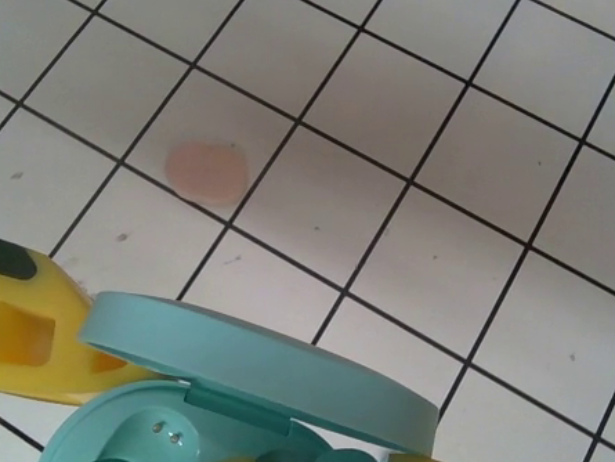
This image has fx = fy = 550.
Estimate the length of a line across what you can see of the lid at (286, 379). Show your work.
Actual size ≈ 6.2 cm
Endpoints: (91, 310), (435, 433)
Apparent size = √((435 - 91)² + (433 - 310)²) = 365 px
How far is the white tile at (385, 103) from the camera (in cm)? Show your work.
Actual size ≈ 9.3 cm
Endpoints: (334, 75), (436, 131)
Apparent size = √((436 - 334)² + (131 - 75)²) = 116 px
Distance from the camera = focal length × actual size / apparent size = 550 × 9.3 / 116 = 44.1 cm
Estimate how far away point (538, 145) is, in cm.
42.3
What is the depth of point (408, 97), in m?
0.433
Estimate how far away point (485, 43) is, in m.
0.445
